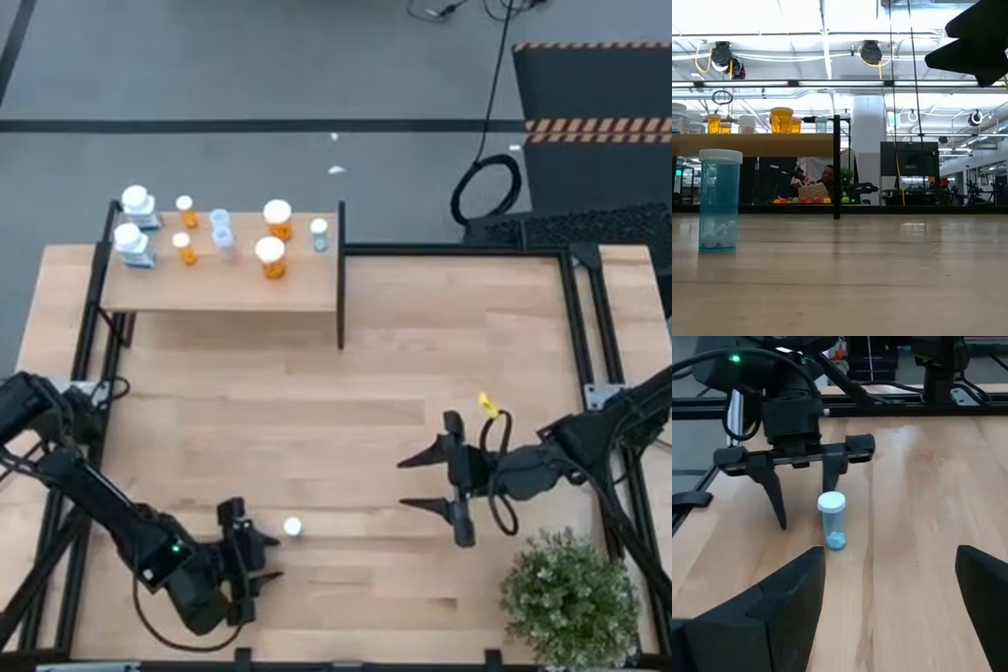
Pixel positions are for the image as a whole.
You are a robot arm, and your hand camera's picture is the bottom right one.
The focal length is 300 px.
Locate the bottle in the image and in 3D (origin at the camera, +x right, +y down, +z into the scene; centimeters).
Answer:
(833, 519), at (-0.6, 1.5, 29.7)

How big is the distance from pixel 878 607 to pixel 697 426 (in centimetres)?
289.2

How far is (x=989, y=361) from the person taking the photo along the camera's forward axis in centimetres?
358.6

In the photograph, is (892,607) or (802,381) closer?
(892,607)

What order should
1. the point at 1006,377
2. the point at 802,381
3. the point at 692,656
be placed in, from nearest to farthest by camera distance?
the point at 692,656 < the point at 802,381 < the point at 1006,377

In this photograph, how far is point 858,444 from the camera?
0.356 m

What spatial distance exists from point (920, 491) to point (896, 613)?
0.184 meters

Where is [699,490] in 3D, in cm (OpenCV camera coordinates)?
(-19.6, -1.9, 43.6)

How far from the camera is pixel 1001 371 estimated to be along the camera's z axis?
3222 mm

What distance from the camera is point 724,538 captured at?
35.5cm

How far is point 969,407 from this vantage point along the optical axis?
55.8cm

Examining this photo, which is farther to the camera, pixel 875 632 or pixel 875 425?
pixel 875 425

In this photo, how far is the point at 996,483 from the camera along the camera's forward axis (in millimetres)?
396

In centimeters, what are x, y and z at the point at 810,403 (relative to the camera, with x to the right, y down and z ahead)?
(-3.0, -10.5, 32.0)

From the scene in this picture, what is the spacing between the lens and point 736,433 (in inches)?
21.16

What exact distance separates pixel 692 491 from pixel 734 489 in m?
0.052

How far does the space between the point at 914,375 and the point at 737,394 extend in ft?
10.600

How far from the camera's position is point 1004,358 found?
11.711ft
